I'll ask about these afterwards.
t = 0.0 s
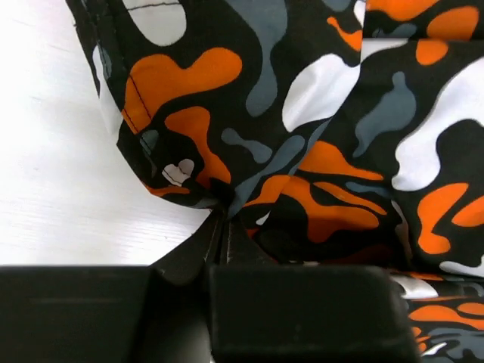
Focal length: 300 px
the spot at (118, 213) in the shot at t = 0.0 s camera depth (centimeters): 20.1
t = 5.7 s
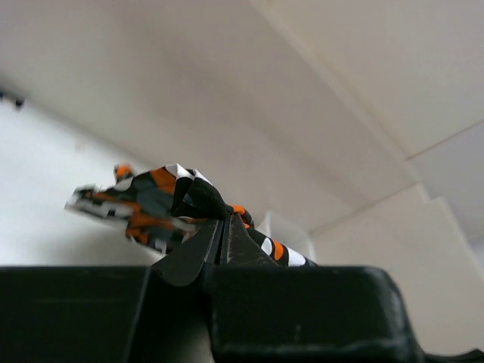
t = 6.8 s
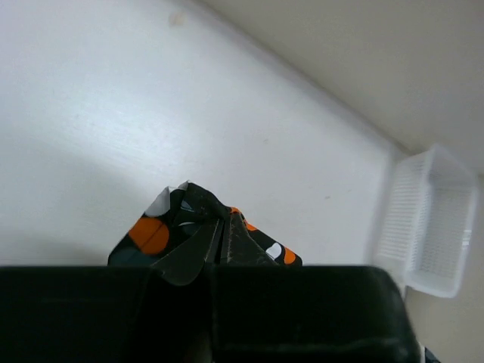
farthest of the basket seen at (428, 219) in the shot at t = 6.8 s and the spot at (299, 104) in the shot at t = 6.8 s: basket seen at (428, 219) in the shot at t = 6.8 s
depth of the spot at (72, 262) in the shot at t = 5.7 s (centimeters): 61.7
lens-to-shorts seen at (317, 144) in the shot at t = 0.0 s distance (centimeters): 13.0
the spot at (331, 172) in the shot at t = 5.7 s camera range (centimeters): 91.7
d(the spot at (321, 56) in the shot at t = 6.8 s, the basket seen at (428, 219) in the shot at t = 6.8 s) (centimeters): 62.3
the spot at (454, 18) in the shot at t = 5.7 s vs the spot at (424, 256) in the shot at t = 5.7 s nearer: spot at (454, 18) in the shot at t = 5.7 s
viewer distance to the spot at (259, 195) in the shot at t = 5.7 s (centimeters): 102.2
